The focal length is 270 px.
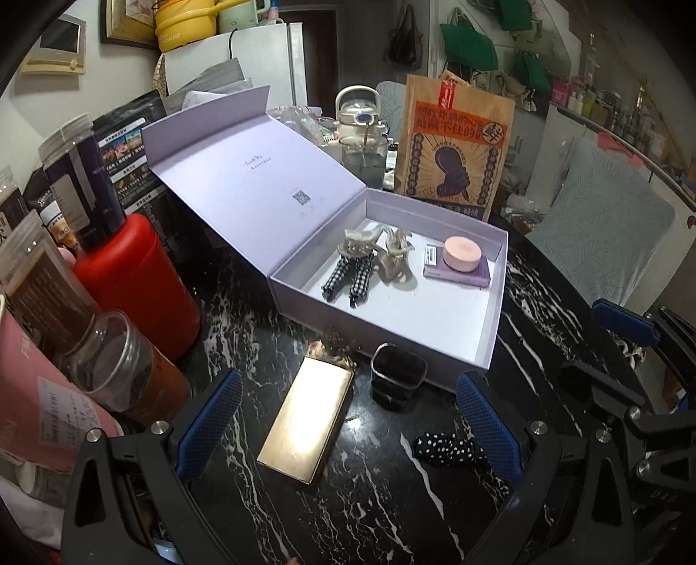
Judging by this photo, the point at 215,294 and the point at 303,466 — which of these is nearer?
the point at 303,466

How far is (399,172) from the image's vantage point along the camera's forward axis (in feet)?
1.175

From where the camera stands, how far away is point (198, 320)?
28.3cm

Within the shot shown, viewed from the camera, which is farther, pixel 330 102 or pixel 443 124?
pixel 330 102

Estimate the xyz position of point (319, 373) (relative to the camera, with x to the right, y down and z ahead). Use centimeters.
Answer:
(-2.3, 6.6, 21.4)

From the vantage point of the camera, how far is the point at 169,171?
247mm

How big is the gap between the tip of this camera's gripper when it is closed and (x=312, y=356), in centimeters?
11.0

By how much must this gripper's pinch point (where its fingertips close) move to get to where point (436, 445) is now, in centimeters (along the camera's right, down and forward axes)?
(7.3, 8.9, 5.4)

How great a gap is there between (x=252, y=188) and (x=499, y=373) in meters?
0.352

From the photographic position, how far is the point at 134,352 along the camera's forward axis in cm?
15.5

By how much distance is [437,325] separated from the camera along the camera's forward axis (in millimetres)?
285

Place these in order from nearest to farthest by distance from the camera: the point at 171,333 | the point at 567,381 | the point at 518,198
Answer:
the point at 567,381 < the point at 171,333 < the point at 518,198

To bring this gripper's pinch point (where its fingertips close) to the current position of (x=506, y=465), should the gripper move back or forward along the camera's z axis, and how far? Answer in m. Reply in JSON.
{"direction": "back", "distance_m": 0.071}

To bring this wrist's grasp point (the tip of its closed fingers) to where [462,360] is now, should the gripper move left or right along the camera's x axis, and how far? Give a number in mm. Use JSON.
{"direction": "right", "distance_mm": 92}

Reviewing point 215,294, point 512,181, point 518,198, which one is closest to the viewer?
point 215,294

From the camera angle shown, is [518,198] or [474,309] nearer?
[474,309]

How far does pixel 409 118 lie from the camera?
0.289 metres

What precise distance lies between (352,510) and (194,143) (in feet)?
1.483

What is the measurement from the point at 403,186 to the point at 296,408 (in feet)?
1.064

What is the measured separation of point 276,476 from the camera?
0.609ft

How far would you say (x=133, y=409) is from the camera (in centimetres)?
15.1

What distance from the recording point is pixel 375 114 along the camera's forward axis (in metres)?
0.449

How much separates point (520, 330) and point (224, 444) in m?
0.350

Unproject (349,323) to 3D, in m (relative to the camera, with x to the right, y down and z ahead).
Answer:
(0.002, 0.027, 0.241)

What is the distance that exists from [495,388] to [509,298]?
0.136 metres

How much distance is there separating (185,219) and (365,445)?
350mm

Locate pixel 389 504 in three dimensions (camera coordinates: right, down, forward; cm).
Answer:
(3.6, 17.5, 16.9)
